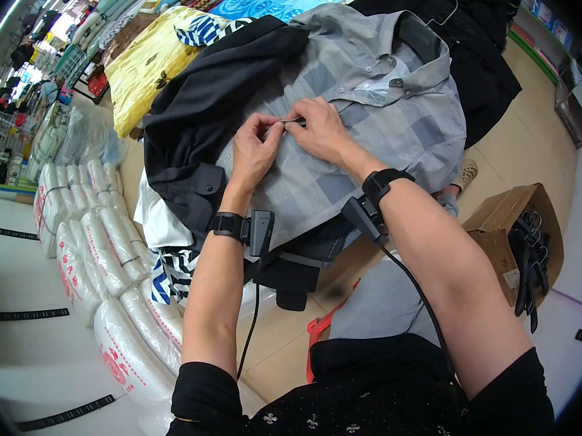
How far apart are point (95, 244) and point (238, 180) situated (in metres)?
1.15

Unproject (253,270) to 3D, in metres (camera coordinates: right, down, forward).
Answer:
(-0.089, 0.126, 0.524)

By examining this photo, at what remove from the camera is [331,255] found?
495 mm

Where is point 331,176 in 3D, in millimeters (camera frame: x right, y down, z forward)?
(71, -72, 384)

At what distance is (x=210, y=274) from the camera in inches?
11.12

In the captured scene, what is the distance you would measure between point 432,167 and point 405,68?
0.19 metres

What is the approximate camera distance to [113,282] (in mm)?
859

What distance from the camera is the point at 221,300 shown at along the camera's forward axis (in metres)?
0.28

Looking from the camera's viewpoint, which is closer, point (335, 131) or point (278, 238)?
point (335, 131)

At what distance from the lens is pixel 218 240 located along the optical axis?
0.31 meters

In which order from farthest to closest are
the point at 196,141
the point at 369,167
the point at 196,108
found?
the point at 196,141 > the point at 196,108 > the point at 369,167

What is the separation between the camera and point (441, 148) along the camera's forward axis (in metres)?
0.31

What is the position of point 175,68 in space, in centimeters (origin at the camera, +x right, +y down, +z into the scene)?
(-30.8, -40.4, 44.3)

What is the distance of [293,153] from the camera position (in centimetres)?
37.6

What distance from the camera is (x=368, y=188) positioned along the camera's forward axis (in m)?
0.27

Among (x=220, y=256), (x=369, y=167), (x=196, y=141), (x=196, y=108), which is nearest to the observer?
(x=369, y=167)

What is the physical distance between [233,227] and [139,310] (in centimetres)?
102.3

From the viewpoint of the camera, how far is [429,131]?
1.024 feet

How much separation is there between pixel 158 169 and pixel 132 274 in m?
0.96

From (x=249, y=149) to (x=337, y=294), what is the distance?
88.6 centimetres

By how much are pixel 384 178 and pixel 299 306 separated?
430 millimetres

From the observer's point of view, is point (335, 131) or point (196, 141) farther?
point (196, 141)

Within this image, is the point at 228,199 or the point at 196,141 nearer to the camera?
the point at 228,199
